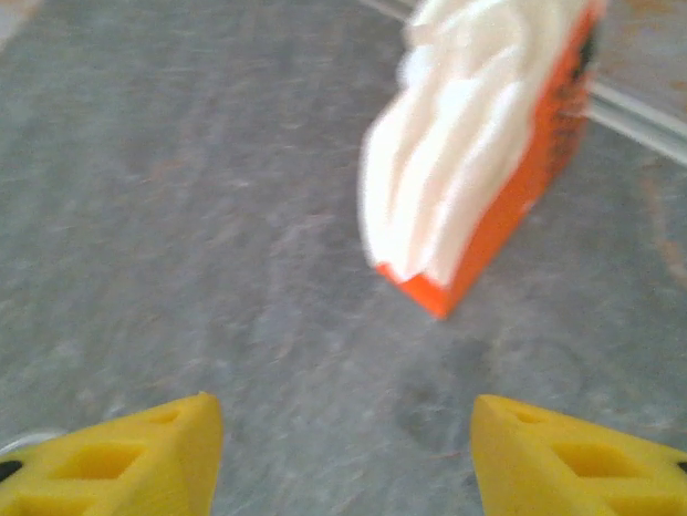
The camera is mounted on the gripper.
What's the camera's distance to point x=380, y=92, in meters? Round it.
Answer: 0.31 m.
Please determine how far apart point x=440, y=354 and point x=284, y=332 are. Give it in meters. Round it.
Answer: 0.10 m.
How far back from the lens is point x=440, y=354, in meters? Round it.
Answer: 0.26 m.
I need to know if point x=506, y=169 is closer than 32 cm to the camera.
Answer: Yes.
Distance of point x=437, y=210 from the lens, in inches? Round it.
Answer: 8 in.
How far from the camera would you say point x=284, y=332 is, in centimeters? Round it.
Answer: 29 cm.
